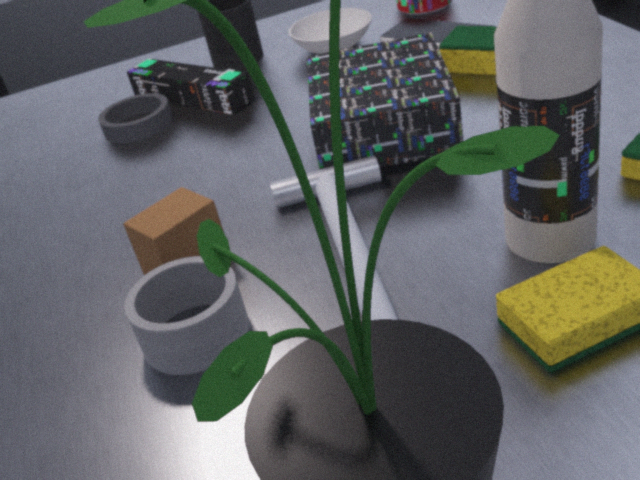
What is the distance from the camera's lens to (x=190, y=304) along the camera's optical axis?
66.8 centimetres

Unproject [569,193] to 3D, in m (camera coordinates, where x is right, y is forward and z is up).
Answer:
(0.194, 0.590, 0.036)

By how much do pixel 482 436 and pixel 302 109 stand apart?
0.660m

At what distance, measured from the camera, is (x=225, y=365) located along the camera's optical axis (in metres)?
0.280

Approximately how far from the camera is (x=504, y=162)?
25.9 cm

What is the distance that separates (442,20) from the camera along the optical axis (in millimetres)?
1112

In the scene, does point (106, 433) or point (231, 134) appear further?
point (231, 134)

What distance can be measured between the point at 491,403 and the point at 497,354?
192mm

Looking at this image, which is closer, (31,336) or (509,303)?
(509,303)

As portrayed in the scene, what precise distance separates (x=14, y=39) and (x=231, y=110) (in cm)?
358.0

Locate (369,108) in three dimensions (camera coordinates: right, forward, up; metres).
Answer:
(0.051, 0.780, 0.135)

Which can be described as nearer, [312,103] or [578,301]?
[578,301]

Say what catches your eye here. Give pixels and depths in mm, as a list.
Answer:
- mug (243,27): 1076 mm
- sponge (573,307): 541 mm

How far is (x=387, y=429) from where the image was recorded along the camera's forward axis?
370 millimetres

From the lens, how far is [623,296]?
0.540m

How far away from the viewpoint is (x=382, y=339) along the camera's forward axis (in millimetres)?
422

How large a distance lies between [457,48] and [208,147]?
32.9 centimetres

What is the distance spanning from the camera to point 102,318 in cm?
68.2
